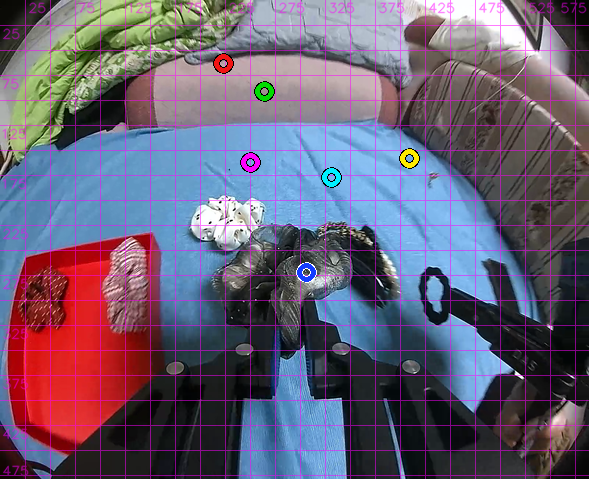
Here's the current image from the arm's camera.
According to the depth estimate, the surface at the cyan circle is 36.7 centimetres from the camera.
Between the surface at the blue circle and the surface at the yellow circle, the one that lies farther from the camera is the surface at the yellow circle.
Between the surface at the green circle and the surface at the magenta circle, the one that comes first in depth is the surface at the magenta circle.
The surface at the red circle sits 38.1 centimetres from the camera.
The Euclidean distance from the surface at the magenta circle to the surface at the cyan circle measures 13.8 centimetres.
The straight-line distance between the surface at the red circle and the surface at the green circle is 13.1 centimetres.
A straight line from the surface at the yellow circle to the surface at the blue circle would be 50.8 centimetres long.
